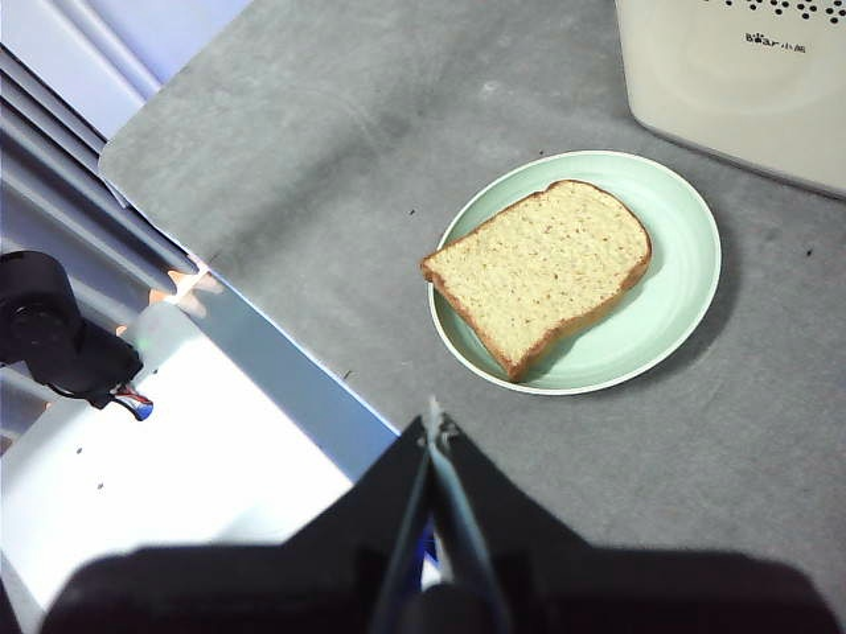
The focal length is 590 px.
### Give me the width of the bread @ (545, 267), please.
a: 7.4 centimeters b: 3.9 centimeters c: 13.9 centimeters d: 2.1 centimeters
c

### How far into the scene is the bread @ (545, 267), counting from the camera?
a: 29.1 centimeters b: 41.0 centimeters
b

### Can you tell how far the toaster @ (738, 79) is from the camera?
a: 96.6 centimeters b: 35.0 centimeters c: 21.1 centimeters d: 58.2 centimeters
b

